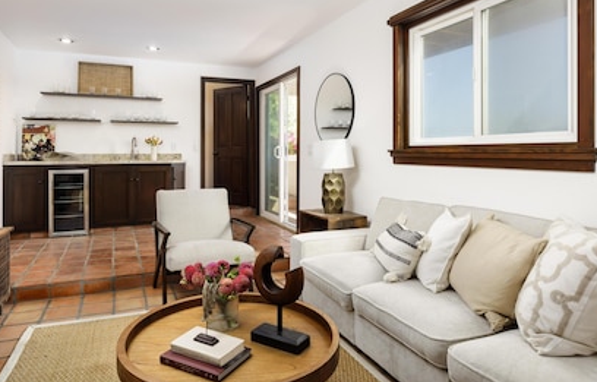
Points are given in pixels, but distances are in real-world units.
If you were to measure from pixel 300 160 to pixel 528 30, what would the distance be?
9.44 feet

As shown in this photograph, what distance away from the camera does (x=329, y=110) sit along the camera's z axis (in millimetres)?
4326

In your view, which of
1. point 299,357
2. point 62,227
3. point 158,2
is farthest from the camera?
point 62,227

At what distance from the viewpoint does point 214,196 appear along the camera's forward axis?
12.5ft

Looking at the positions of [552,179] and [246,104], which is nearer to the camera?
[552,179]

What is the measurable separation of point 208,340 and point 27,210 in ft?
14.2

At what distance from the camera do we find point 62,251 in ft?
13.6

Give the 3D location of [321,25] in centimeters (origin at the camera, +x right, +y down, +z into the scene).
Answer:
(23, -176, 435)

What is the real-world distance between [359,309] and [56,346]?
1.82 metres

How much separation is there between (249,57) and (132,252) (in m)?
3.17

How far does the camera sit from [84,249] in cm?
423

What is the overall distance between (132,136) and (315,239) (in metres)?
3.97

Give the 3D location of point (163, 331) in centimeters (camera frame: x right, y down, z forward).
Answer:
(-61, 63, 187)

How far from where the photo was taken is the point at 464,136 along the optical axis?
9.50 feet

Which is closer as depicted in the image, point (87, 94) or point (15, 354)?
point (15, 354)

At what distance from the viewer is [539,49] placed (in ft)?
7.87

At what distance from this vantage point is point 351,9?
387 centimetres

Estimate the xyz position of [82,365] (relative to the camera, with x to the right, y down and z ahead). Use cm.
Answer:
(-120, 96, 228)

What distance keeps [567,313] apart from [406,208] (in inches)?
54.4

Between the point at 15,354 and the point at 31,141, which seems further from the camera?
the point at 31,141

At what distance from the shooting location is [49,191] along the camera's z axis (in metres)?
4.87

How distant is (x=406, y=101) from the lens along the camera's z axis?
329 cm

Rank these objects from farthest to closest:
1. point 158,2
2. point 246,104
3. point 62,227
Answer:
point 246,104 → point 62,227 → point 158,2
